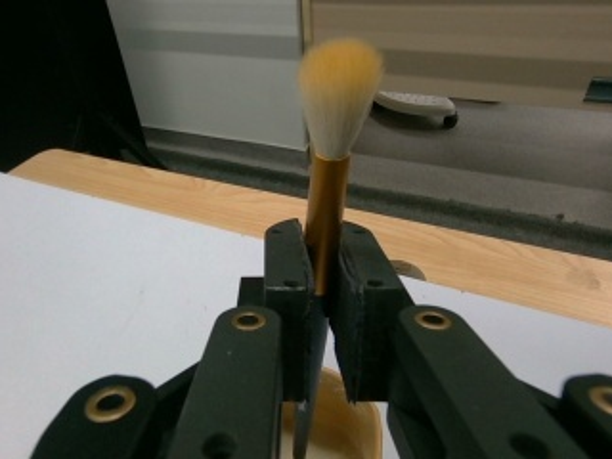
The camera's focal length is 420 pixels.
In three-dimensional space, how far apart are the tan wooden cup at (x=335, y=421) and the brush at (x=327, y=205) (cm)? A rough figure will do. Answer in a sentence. The estimated distance from the brush at (x=327, y=205) to the tan wooden cup at (x=335, y=421) is 17 cm.
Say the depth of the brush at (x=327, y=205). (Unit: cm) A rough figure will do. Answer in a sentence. The distance between the lens and the brush at (x=327, y=205) is 9 cm.
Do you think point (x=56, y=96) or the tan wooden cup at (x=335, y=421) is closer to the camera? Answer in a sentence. In the comparison between point (x=56, y=96) and the tan wooden cup at (x=335, y=421), the closer to the camera is the tan wooden cup at (x=335, y=421).
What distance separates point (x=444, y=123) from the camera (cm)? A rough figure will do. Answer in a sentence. Relative to the camera, point (x=444, y=123) sits at a depth of 180 cm.
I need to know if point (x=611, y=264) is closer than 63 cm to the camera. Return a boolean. true
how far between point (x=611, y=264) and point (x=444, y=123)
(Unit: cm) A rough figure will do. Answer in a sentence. Measured in 3D, the distance from point (x=611, y=264) to point (x=444, y=123) is 154 cm.
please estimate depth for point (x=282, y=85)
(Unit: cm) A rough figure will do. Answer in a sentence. The distance between the lens and point (x=282, y=85) is 141 cm.
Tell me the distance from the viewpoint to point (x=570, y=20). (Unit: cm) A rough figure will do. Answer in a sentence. The scene depth at point (x=570, y=20) is 109 cm.
